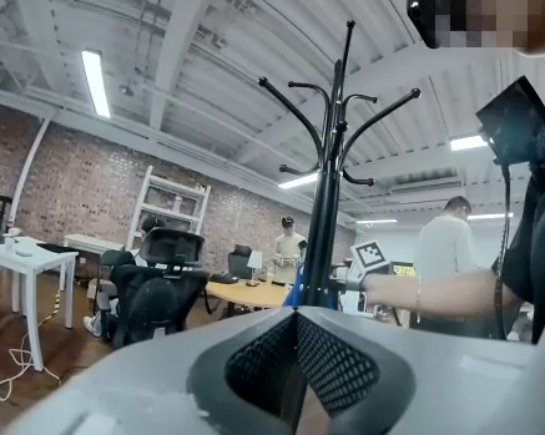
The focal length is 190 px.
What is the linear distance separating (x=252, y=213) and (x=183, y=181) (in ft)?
5.126

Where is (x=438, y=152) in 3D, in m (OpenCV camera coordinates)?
(2.330, -0.915, 2.011)

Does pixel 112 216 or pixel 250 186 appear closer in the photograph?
pixel 112 216

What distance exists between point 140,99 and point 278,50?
231.6cm

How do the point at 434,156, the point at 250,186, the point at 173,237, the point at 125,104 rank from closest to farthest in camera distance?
the point at 173,237
the point at 434,156
the point at 125,104
the point at 250,186

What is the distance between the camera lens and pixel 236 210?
3910mm

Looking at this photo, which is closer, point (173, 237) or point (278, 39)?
point (173, 237)

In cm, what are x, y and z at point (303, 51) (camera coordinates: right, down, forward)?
(26.6, -156.7, 140.7)

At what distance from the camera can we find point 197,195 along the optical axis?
9.928 feet

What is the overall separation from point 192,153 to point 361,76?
3.001 meters

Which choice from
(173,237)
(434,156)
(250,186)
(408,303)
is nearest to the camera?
(408,303)

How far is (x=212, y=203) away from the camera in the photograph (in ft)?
11.901

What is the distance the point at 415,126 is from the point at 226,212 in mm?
3519

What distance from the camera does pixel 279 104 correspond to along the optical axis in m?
2.187

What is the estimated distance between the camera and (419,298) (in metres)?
0.274

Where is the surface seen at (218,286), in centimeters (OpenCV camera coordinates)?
(-50.8, 64.5, 170.8)

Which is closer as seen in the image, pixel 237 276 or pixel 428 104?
pixel 428 104

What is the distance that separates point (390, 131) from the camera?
2.124 metres

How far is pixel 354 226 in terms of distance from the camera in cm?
488.6

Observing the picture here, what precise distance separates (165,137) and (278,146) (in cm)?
192.3

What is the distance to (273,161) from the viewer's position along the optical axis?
3643 mm

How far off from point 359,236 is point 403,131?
3.409 meters

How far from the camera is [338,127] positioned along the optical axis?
277 millimetres
